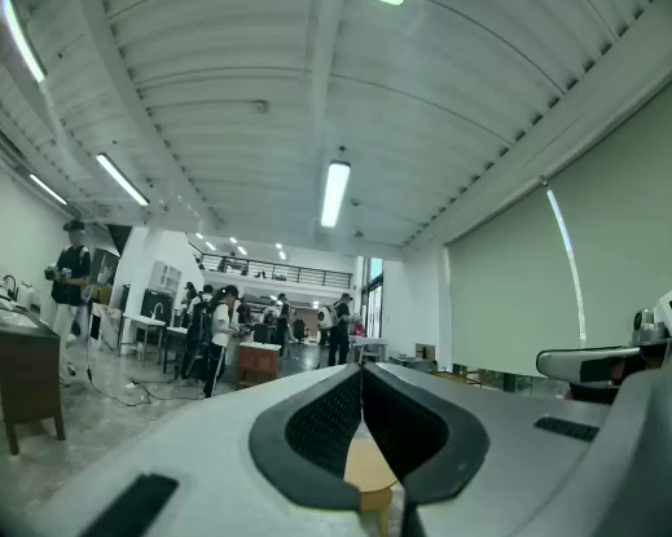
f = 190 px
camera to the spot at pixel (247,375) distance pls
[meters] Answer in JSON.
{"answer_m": 2.80}
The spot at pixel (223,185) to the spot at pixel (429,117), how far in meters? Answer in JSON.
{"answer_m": 2.68}
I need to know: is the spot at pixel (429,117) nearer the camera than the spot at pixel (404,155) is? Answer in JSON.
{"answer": true}
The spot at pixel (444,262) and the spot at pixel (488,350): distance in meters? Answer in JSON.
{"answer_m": 1.45}
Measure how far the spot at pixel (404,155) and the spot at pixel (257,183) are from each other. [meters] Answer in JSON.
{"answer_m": 1.89}
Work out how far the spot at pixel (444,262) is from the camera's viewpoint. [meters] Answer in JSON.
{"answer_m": 2.78}
